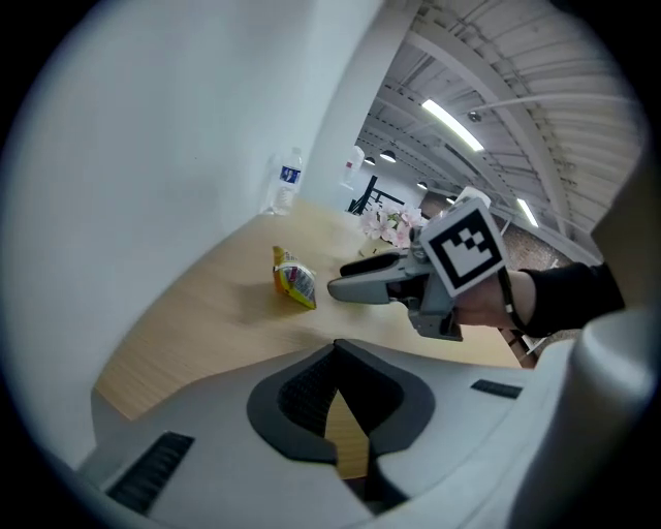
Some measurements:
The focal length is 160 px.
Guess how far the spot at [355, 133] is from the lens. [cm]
89.8 centimeters.
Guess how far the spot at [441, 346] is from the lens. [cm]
26.7 centimeters.
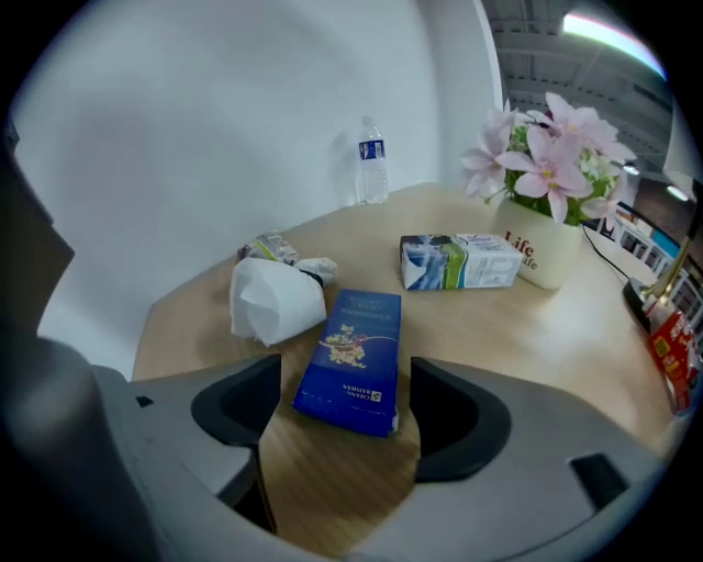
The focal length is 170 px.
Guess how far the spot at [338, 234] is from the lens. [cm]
28.6 centimeters.
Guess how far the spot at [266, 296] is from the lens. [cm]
8.5 centimeters.
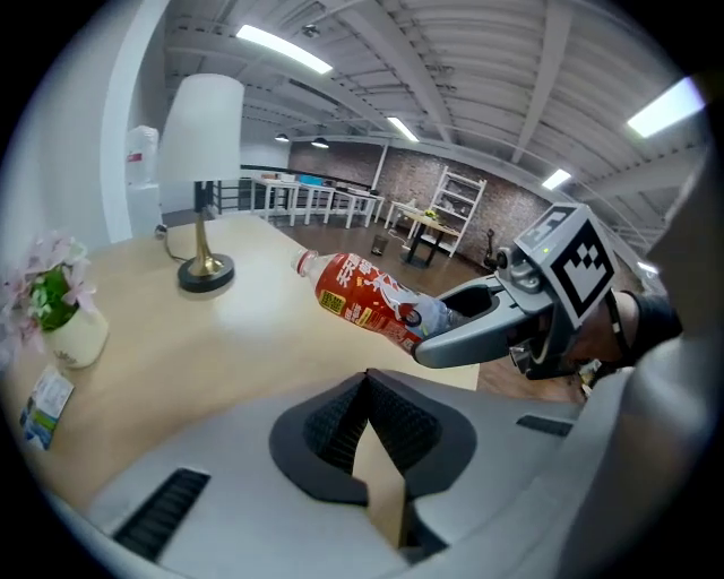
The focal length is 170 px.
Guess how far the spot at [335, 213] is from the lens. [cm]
420.7 centimeters.
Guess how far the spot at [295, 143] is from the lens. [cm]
540.6 centimeters.
